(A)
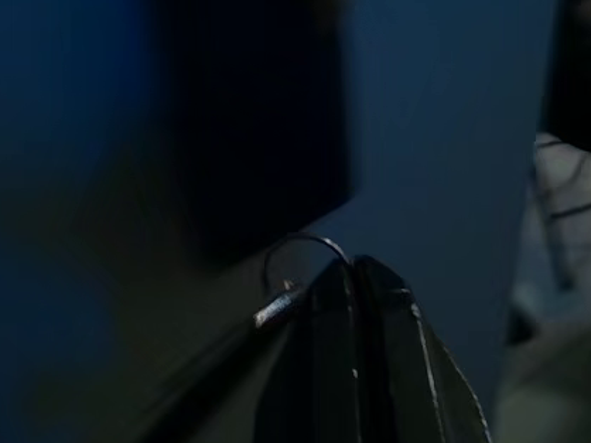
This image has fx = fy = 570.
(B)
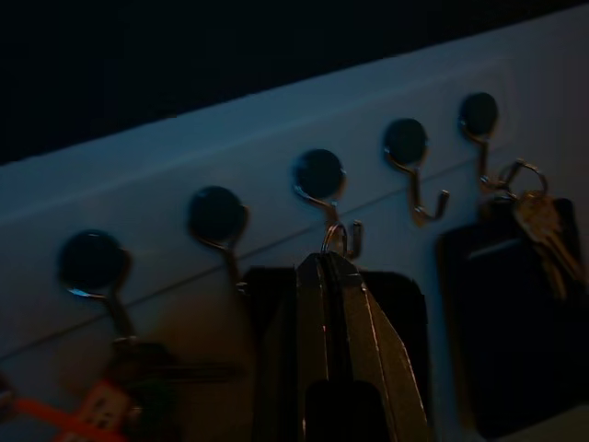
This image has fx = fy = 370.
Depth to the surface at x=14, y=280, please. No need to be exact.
approx. 11 centimetres
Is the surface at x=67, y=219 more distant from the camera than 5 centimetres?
yes
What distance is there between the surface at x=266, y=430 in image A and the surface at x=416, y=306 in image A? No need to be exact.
approx. 3 centimetres
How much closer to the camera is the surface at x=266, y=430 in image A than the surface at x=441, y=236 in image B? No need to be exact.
8 centimetres
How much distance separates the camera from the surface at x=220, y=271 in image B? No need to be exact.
approx. 13 centimetres
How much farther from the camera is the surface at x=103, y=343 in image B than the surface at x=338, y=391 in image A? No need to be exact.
4 centimetres
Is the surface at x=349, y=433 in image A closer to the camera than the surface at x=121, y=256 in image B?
yes
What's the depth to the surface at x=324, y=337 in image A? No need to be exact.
approx. 8 centimetres
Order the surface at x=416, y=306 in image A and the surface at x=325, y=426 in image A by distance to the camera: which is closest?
the surface at x=325, y=426 in image A
